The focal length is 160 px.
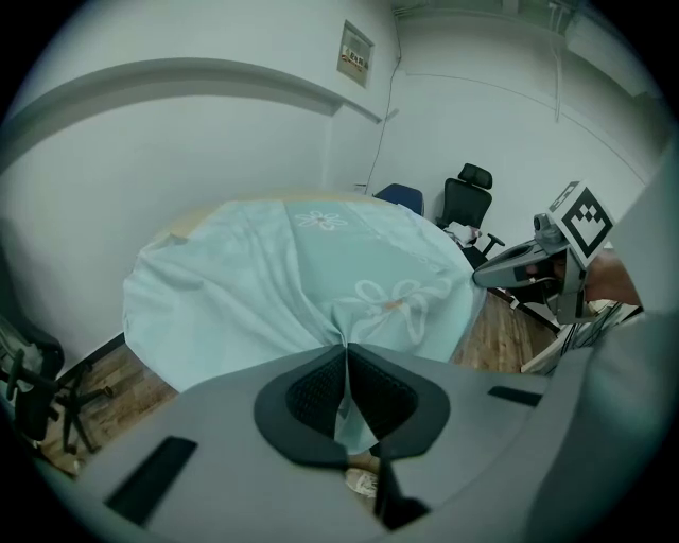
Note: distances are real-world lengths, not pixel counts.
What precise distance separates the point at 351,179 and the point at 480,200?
130.2 cm

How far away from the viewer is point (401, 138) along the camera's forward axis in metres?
1.353

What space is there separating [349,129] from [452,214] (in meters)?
1.241

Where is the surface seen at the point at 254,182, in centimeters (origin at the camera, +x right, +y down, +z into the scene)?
(-58.3, -59.3, 93.7)

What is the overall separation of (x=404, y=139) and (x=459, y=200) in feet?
2.826

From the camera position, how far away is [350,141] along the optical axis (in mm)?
1281

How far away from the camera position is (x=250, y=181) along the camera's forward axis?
91.8 cm

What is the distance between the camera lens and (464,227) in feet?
4.024

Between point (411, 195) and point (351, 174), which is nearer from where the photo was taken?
point (411, 195)

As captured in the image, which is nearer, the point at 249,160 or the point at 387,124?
the point at 249,160

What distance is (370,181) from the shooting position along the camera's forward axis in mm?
1747

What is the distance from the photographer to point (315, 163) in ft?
4.083

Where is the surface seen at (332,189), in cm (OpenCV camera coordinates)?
(-6.9, -78.7, 146.3)

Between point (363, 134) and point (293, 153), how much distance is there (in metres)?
0.818

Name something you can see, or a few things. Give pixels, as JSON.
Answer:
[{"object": "cloth", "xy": [317, 265]}]

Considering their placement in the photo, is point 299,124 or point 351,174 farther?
point 351,174

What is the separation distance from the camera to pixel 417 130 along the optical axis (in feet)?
4.034

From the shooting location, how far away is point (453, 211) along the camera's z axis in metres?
1.269
